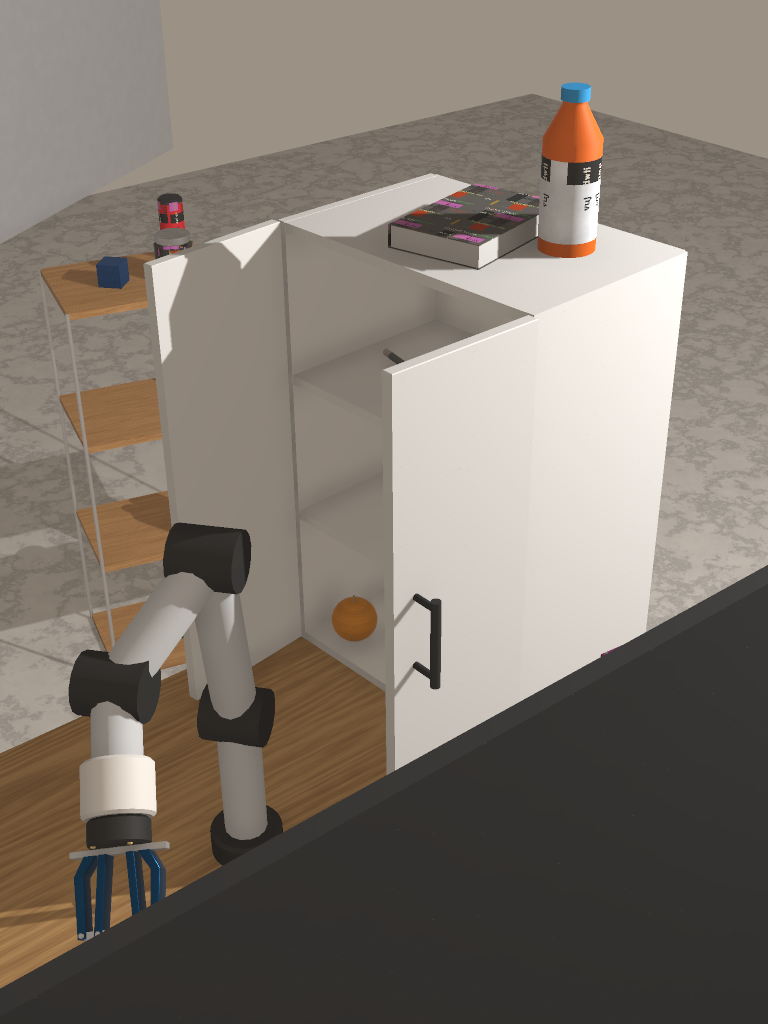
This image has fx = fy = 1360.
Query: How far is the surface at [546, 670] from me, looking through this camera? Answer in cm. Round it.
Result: about 159 cm
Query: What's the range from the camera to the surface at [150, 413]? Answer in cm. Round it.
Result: about 298 cm
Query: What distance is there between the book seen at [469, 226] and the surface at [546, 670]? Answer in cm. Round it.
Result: about 52 cm
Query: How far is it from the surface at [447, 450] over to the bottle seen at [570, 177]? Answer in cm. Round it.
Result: about 33 cm
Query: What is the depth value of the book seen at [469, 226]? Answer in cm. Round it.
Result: about 146 cm
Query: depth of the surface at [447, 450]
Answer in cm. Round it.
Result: about 130 cm
